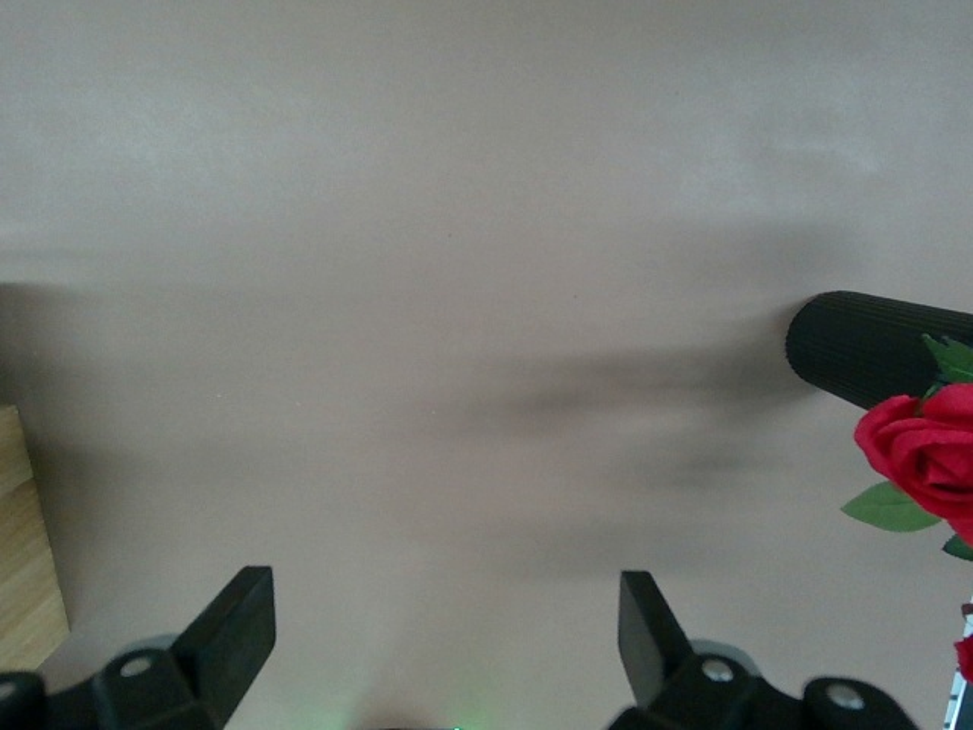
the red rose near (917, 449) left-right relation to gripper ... right
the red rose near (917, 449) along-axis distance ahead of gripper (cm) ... 7.0
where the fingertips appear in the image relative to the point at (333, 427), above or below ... below
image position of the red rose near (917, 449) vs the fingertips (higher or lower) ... higher
